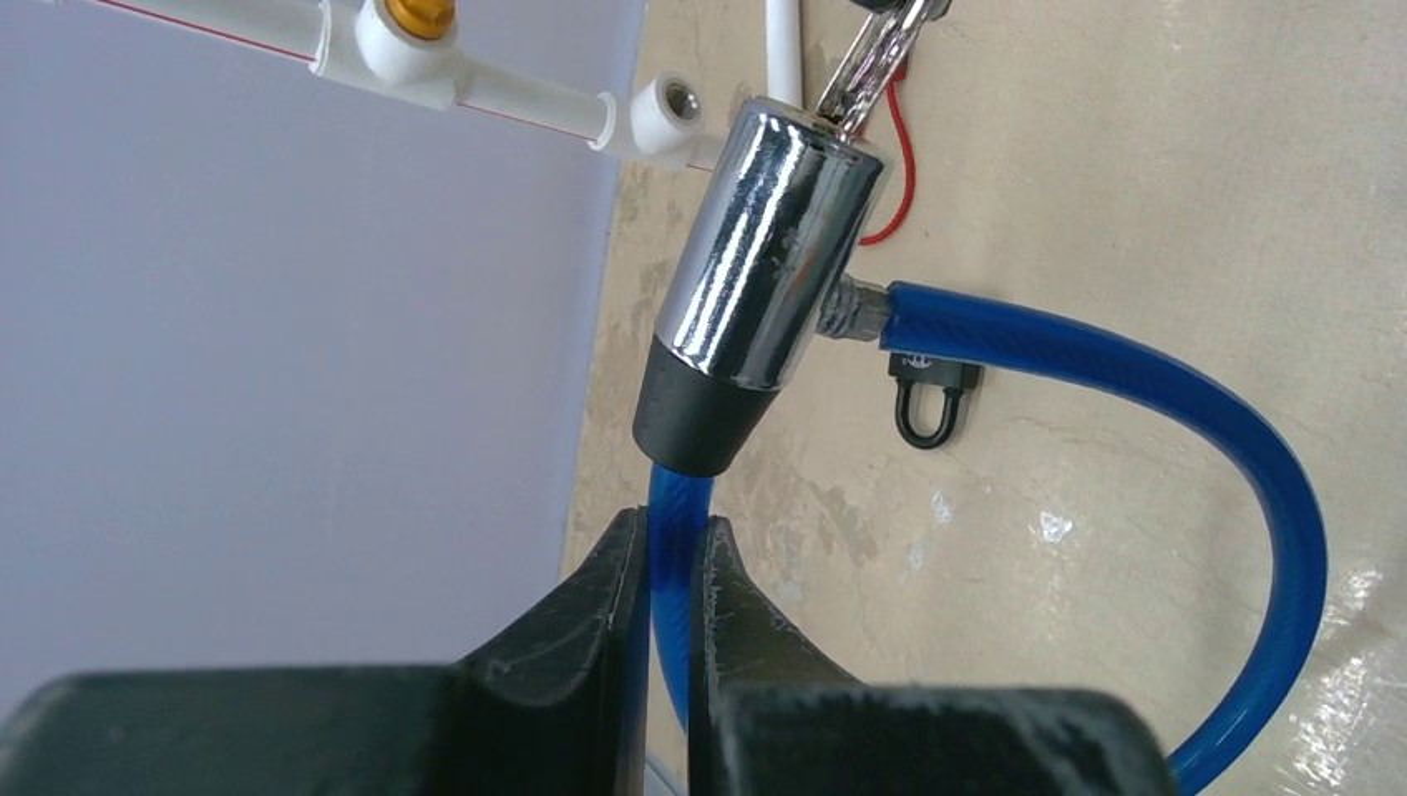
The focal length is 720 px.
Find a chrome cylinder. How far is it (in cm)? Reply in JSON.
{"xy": [793, 189], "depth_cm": 9.6}
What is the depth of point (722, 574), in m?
0.103
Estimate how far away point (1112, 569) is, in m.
0.355
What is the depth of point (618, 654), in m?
0.076
